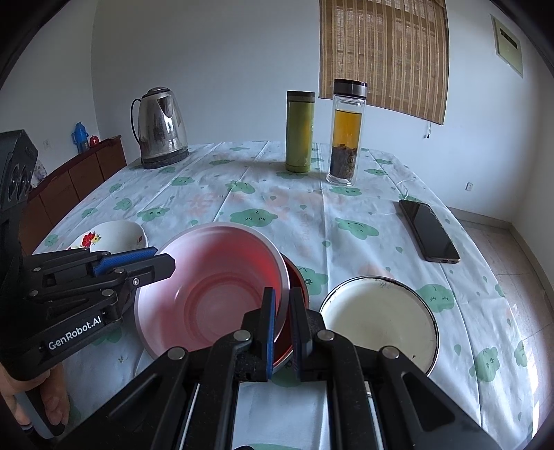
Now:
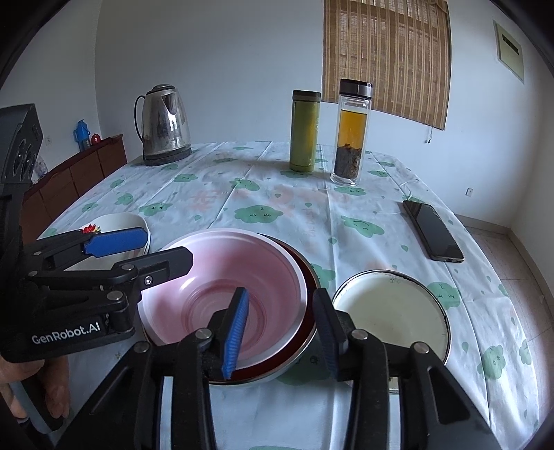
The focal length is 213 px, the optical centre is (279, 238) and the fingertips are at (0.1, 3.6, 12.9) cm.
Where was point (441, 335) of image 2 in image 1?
[429, 340]
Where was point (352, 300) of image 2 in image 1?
[343, 305]
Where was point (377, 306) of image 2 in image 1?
[367, 311]
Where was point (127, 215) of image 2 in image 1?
[125, 223]
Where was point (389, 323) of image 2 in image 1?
[378, 328]
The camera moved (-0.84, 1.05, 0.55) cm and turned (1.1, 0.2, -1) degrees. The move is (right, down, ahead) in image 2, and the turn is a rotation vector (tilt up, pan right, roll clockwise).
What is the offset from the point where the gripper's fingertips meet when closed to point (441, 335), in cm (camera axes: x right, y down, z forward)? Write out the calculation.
In image 1: (429, 340)
Lens distortion: too large to triangulate
Estimated depth ≈ 11.9 cm
Right of the camera ≈ 12.8 cm
Down from the camera ≈ 7.7 cm
From the fingertips = (right, down, depth) - fingertips = (12.8, 7.7, 11.9) - (0.1, 3.6, 12.9) = (12.7, 4.1, -1.0) cm
Would closing now pinch that exact spot? no
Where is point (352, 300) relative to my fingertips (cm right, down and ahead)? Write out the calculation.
In image 1: (343, 305)
Lens distortion: too large to triangulate
Estimated depth ≈ 16.5 cm
Right of the camera ≈ 6.1 cm
Down from the camera ≈ 5.2 cm
From the fingertips = (right, down, depth) - fingertips = (6.1, 5.2, 16.5) - (0.1, 3.6, 12.9) = (6.0, 1.6, 3.6) cm
Would closing now pinch that exact spot? no
